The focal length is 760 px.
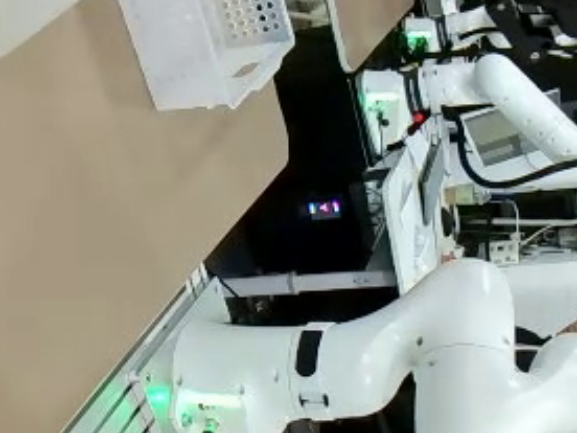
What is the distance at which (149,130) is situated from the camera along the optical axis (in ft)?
2.107

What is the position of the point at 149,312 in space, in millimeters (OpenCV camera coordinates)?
(-113, 77, 604)

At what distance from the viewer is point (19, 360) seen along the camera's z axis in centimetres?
45.2

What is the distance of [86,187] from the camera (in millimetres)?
547

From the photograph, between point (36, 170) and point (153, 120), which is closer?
point (36, 170)

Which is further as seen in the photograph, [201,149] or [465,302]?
[465,302]

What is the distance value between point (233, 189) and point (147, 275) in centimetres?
19.7

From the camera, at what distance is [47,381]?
1.550ft

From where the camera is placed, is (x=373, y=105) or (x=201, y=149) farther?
(x=373, y=105)

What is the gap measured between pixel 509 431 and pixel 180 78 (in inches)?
17.97

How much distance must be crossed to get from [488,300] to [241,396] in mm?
295

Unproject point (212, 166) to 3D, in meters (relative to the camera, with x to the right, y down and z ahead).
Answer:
(-0.075, -0.050, 0.748)

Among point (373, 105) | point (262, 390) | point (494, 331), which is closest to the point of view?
point (494, 331)

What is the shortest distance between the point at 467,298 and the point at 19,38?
1.765ft

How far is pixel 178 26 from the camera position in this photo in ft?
1.989

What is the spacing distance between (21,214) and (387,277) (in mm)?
1658

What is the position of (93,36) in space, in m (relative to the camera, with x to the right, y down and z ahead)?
(-0.153, -0.144, 0.574)

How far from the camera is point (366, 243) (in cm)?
289.2

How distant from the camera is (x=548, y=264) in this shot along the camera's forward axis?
4.870 meters

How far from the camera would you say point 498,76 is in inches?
70.55

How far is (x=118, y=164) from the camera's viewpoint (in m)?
0.590

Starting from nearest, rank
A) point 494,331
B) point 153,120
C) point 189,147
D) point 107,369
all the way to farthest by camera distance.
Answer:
point 107,369 < point 153,120 < point 189,147 < point 494,331

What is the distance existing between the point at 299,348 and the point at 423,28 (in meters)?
1.975
